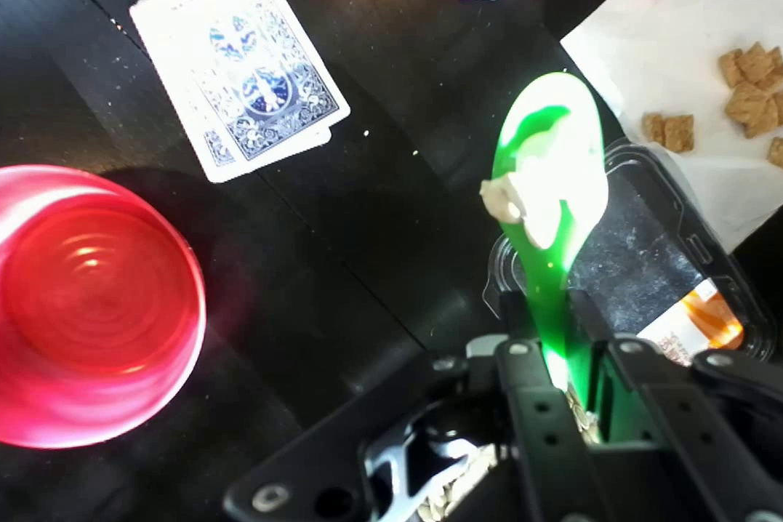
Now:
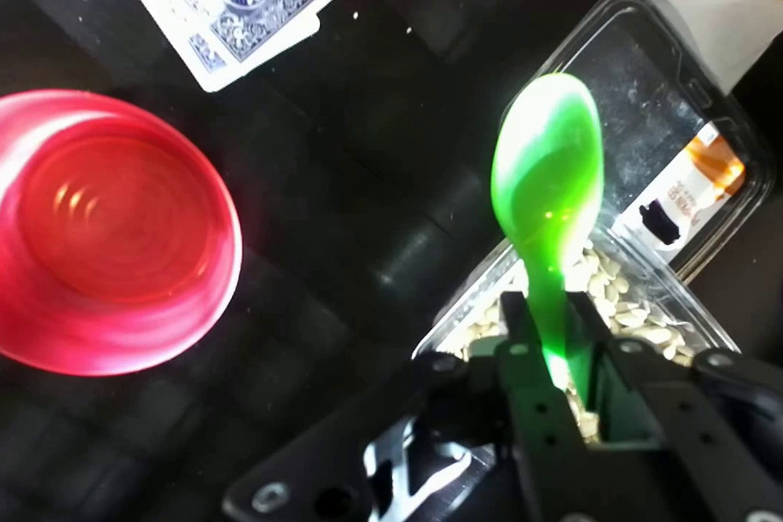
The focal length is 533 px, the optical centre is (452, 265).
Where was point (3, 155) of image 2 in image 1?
[2, 215]
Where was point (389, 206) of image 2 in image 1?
[369, 314]
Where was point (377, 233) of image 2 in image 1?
[352, 339]
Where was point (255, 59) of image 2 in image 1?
[263, 159]
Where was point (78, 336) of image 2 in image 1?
[25, 401]
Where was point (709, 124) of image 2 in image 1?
[707, 280]
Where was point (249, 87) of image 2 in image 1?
[252, 183]
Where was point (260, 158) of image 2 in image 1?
[249, 250]
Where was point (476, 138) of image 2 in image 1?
[467, 260]
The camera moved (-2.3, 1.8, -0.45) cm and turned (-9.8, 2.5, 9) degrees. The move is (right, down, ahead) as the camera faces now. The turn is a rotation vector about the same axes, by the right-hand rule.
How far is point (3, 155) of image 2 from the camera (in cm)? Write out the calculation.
In image 1: (2, 215)
Lens distortion: small
With the camera's turn undone = (2, 215) rotated by (9.8, -2.5, -9) degrees = (-59, 196)
Parallax in x = -59 - 3 = -62 px
Pixels from centre = -59 - 452 = -511 px
Depth = (focal length × move right - pixels from centre × move ahead) / parallax = (533 × (-2.3) - (-511) × (-0.45)) / (-62) = (-1225.9 - 229.95) / (-62) = -1455.85 / (-62) = 23.5 cm
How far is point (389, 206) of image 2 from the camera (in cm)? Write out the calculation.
In image 1: (369, 314)
Lens distortion: small
With the camera's turn undone = (369, 314) rotated by (9.8, -2.5, -9) degrees = (347, 237)
Parallax in x = 347 - 389 = -42 px
Pixels from centre = 347 - 452 = -105 px
Depth = (focal length × move right - pixels from centre × move ahead) / parallax = (533 × (-2.3) - (-105) × (-0.45)) / (-42) = (-1225.9 - 47.25) / (-42) = -1273.15 / (-42) = 30.3 cm
